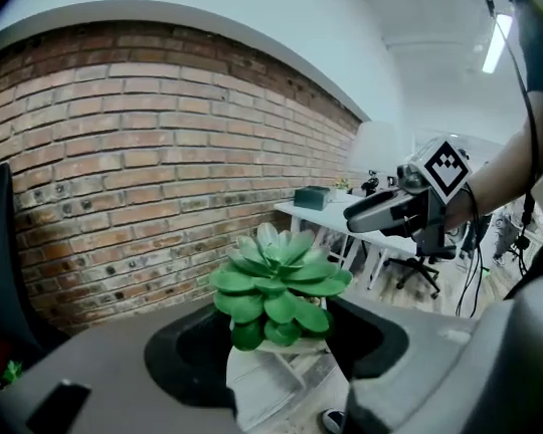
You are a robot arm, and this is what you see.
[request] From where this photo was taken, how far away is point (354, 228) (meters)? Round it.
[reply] 0.19 meters or so.
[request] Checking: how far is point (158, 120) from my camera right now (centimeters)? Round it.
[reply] The depth is 38 centimeters.
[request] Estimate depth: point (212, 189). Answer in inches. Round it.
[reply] I'd say 23 inches.
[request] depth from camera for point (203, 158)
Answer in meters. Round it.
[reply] The depth is 0.52 meters.
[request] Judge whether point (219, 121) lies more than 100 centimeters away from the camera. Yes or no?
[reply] no
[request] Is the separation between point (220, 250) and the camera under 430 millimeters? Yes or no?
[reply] no
